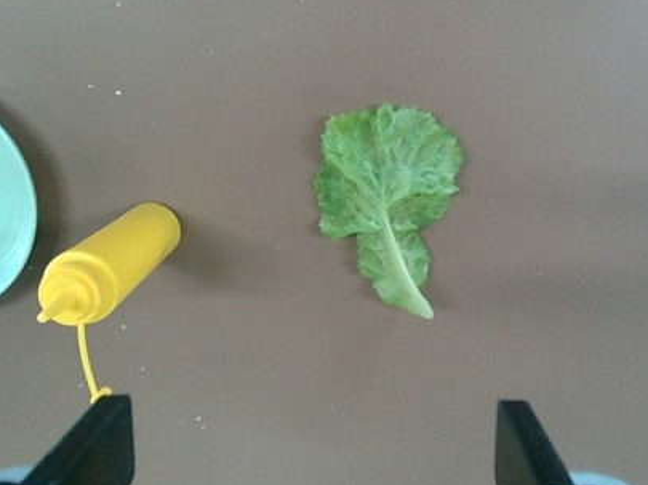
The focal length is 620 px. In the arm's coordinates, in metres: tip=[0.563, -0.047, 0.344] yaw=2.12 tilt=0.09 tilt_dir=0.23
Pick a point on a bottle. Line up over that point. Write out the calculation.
Bottle: at (92, 277)
Going straight down, the gripper lands at: (354, 182)
Error right in the picture: about -0.155 m
Error up in the picture: about -0.034 m
Picture right, in the arm's axes = (cos(yaw), sin(yaw)) = (cos(2.12), sin(2.12)) = (-0.522, 0.853)
Picture up, in the arm's axes = (-sin(yaw), cos(yaw)) = (-0.853, -0.522)
Move = error right * picture right + error up * picture up = -0.155 * (-0.522, 0.853) + (-0.034) * (-0.853, -0.522) = (0.110, -0.114) m
New position = tip + move = (0.563, -0.047) + (0.110, -0.114) = (0.673, -0.161) m
Distance to move = sqrt(0.110^2 + (-0.114)^2) = 0.158 m
Lined up before the move (within 0.02 m)? 0.158 >= 0.02, so no
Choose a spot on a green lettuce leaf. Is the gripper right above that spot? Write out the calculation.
Green lettuce leaf: at (386, 176)
Going straight down, the gripper lands at: (354, 182)
Error right in the picture: about 0.025 m
Error up in the picture: about 0.004 m
Picture right, in the arm's axes = (cos(yaw), sin(yaw)) = (cos(2.12), sin(2.12)) = (-0.522, 0.853)
Picture up, in the arm's axes = (-sin(yaw), cos(yaw)) = (-0.853, -0.522)
Move = error right * picture right + error up * picture up = 0.025 * (-0.522, 0.853) + 0.004 * (-0.853, -0.522) = (-0.016, 0.019) m
New position = tip + move = (0.563, -0.047) + (-0.016, 0.019) = (0.547, -0.028) m
Distance to move = sqrt((-0.016)^2 + 0.019^2) = 0.025 m
Lined up (within 0.02 m)? 0.025 >= 0.02, so no
